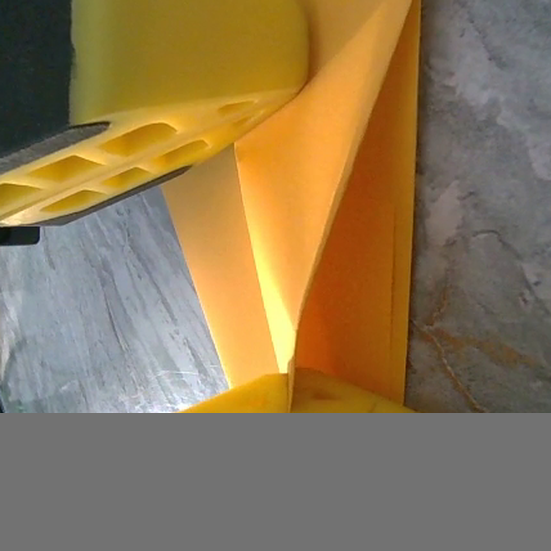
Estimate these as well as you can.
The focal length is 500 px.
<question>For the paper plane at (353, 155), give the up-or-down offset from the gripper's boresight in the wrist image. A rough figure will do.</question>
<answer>A correction of 2 inches up.</answer>
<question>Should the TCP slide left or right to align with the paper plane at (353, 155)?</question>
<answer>The answer is right.</answer>
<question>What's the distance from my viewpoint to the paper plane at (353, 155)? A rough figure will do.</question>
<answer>About 3 inches from the camera.</answer>
